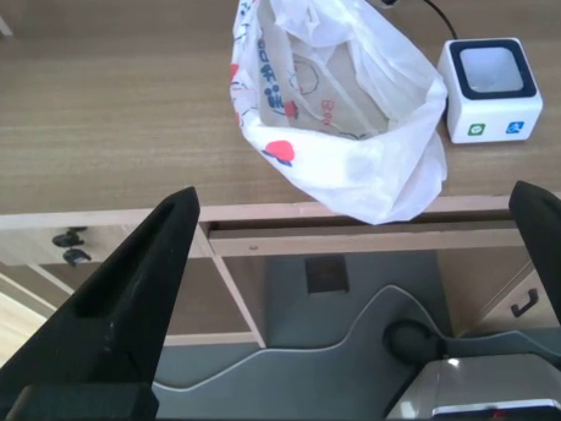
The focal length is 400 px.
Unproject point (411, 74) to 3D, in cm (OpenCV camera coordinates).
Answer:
(16.3, -16.8, 49.3)

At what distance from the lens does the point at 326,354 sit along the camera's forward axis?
1.026 meters

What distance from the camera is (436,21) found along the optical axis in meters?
0.612

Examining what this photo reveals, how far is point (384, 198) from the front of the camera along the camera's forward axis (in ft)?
1.229

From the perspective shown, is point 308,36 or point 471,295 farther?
point 471,295

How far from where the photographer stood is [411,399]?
30.06 inches

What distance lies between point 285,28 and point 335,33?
0.229 feet

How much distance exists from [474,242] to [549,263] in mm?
483

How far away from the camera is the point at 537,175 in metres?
0.436

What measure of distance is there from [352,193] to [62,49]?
0.506 meters

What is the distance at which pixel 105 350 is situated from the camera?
78 millimetres

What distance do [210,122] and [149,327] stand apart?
0.443 meters

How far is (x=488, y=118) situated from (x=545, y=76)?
7.06 inches

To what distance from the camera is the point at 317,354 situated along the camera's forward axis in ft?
3.376

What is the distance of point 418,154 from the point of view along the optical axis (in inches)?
16.22

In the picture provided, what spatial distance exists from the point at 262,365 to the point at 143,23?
0.797m

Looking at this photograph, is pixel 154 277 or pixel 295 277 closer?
pixel 154 277

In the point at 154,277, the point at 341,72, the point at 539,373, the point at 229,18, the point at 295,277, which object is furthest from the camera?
the point at 295,277

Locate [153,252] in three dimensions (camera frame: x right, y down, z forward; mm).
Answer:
(-30, 10, 100)

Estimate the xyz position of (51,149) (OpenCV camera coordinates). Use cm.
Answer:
(-27.1, -7.2, 50.8)

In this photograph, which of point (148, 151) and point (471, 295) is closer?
point (148, 151)

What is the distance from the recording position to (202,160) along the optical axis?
0.480m

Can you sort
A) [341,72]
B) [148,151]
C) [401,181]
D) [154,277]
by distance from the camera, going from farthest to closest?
[341,72], [148,151], [401,181], [154,277]
